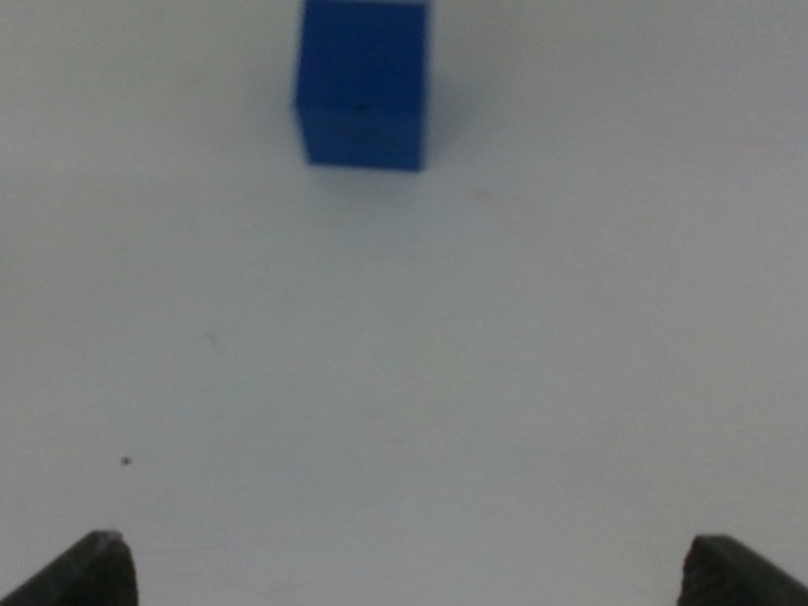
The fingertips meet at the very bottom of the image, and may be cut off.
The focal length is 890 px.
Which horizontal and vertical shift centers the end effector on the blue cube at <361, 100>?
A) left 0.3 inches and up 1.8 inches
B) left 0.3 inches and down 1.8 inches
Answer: A)
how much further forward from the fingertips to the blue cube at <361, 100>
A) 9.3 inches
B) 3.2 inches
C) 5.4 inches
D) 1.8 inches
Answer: A)
